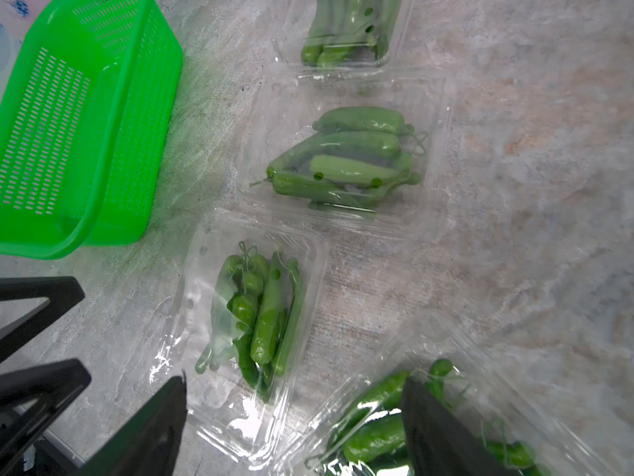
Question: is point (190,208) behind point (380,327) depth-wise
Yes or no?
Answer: yes

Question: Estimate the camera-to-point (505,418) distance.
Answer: 21.3 centimetres

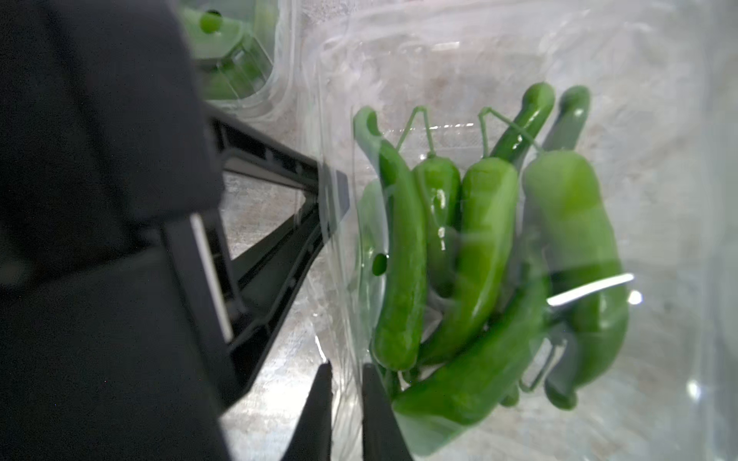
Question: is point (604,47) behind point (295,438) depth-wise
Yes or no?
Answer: yes

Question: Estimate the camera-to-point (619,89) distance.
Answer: 14.9 centimetres

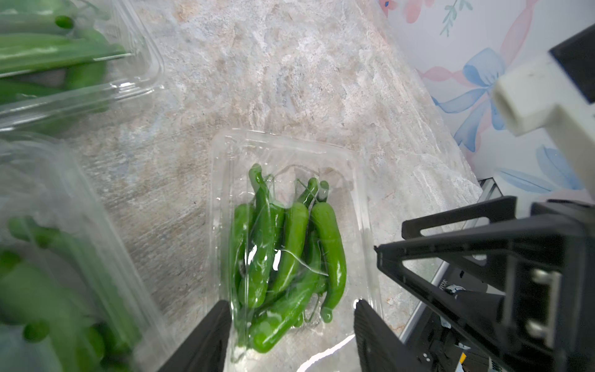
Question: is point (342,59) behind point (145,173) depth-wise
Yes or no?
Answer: yes

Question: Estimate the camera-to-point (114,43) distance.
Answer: 17.8 centimetres

